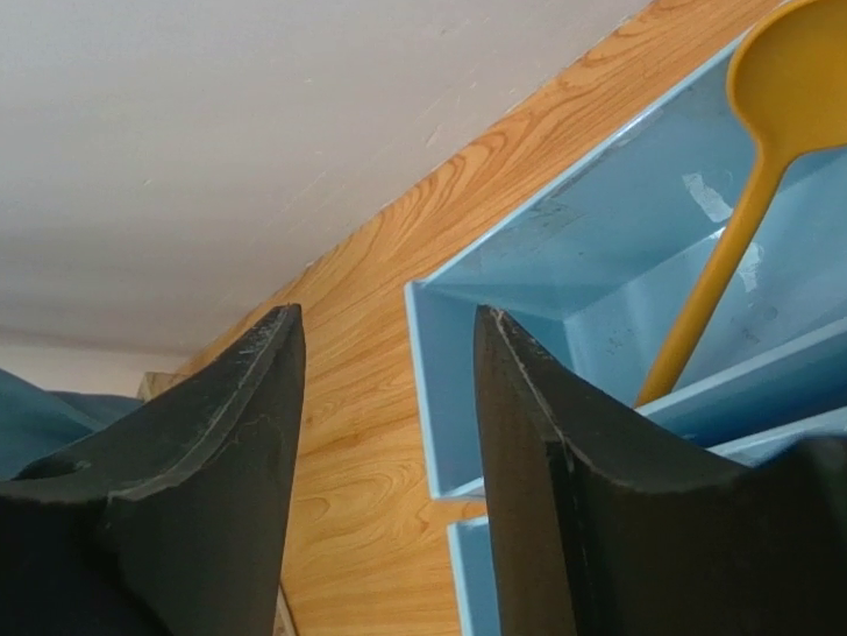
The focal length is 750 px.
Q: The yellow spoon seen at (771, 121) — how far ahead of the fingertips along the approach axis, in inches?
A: 2.1 in
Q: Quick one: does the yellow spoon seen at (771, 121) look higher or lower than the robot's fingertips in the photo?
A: higher
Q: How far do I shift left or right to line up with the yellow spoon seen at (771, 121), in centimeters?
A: 9.1 cm right
